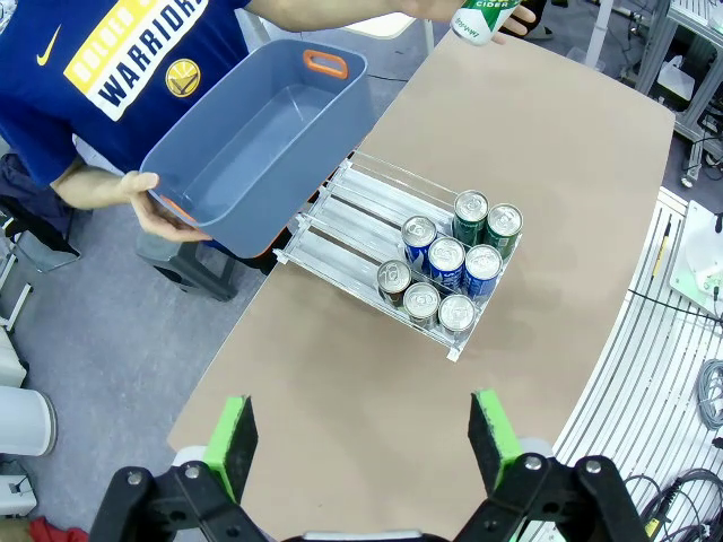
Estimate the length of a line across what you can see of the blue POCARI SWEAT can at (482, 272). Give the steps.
Real size ≈ 4.8 cm
Opposite edges: (464, 271), (498, 274)
Size in pixels = √((498 - 464)² + (274 - 271)²) = 34 px
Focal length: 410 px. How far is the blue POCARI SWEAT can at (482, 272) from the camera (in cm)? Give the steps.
Distance from the camera = focal length · real size / size in pixels = 410 · 4.8 / 34 = 57.9 cm
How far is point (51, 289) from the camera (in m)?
2.009
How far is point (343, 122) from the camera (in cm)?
48.1
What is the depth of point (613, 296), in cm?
62.5
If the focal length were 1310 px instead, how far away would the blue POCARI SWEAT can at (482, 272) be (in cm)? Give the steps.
Distance from the camera = focal length · real size / size in pixels = 1310 · 4.8 / 34 = 184.9 cm
